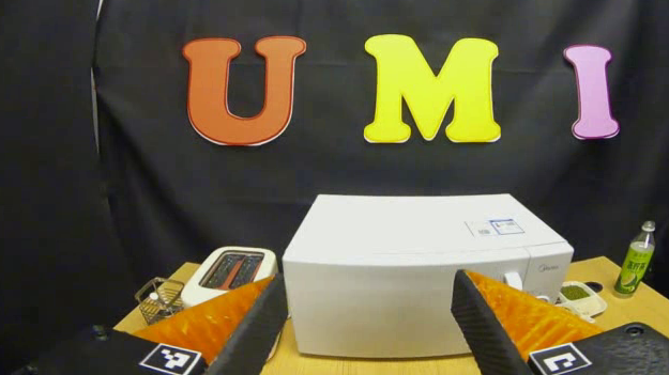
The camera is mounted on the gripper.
**Is it the white microwave oven at pixel (424,271) or the surface at (241,173) that's farther from the camera?**
the surface at (241,173)

**Is it the surface at (399,151) or the surface at (445,366) that's farther from the camera?**
the surface at (399,151)

**Is it the surface at (566,339) or the surface at (385,152) that's farther from the camera?**
the surface at (385,152)

**Is it the surface at (496,247) or the surface at (100,97) that's farther from the camera?**
the surface at (100,97)

